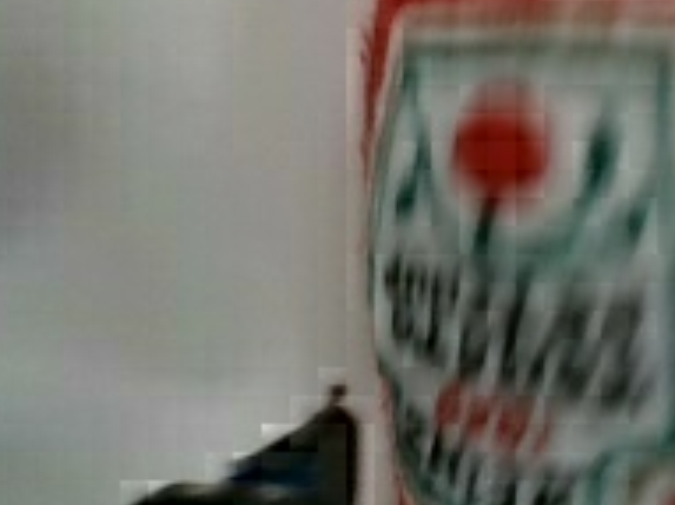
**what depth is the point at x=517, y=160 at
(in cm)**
14 centimetres

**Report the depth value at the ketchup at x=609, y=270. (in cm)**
14 centimetres

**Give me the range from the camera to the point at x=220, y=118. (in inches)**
7 inches

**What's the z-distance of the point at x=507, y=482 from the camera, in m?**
0.15 metres

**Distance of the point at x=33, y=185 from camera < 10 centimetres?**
Nope

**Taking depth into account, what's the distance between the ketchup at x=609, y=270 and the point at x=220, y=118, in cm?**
8 centimetres

